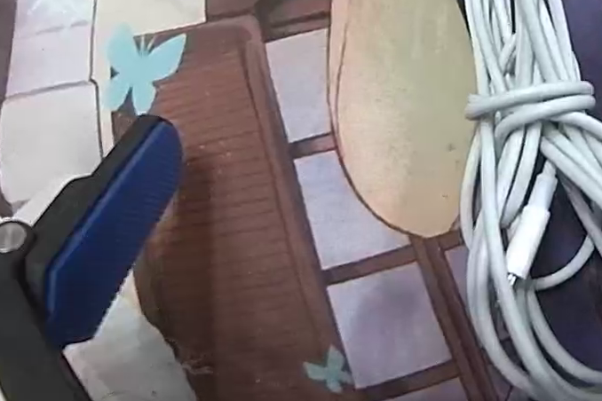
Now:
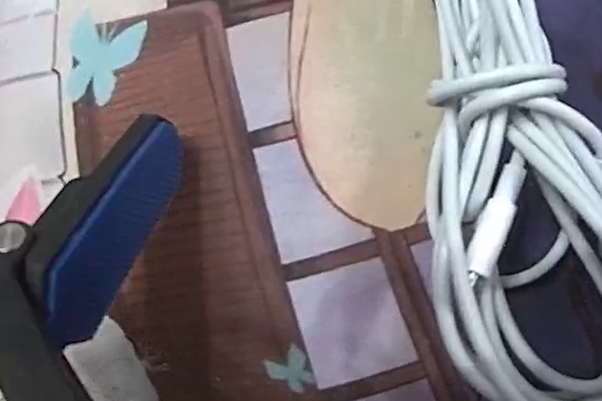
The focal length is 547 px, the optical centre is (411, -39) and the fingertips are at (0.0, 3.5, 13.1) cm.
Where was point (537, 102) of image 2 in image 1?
[569, 116]
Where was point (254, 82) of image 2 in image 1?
[294, 96]
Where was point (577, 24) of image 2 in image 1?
[599, 43]
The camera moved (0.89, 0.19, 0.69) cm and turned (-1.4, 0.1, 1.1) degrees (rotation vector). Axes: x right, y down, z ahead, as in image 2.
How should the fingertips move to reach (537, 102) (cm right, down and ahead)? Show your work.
Match in image 1: (569, 116)
Lens distortion: too large to triangulate
Depth ≈ 10.1 cm
Right of the camera = (x - centre x) · depth / focal length = (537 - 411) · 10.1 / 547 = 2.3 cm
Down from the camera = (y - centre y) · depth / focal length = (102 - (-39)) · 10.1 / 547 = 2.6 cm
From the fingertips = (right, down, depth) - fingertips = (2.3, 2.6, 10.1) - (0.0, 3.5, 13.1) = (2.3, -0.9, -3.0) cm
Is that point where the fingertips would close? maybe
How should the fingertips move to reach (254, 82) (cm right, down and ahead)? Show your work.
Match in image 1: (294, 96)
Lens distortion: small
Corrected for the turn = (294, 96) rotated by (1.4, -0.1, -1.1) degrees = (296, 84)
Parallax in x = 296 - 254 = 42 px
Pixels from centre = 296 - 411 = -115 px
Depth = (focal length · move right - pixels from centre · move ahead) / parallax = (547 · 0.89 - (-115) · 0.69) / 42 = (486.83 - (-79.35)) / 42 = 566.18 / 42 = 13.5 cm
Right of the camera ≈ -4.1 cm
Down from the camera ≈ 3.2 cm
From the fingertips = (right, down, depth) - fingertips = (-4.1, 3.2, 13.5) - (0.0, 3.5, 13.1) = (-4.1, -0.3, 0.4) cm
Is that point where the fingertips would close? maybe
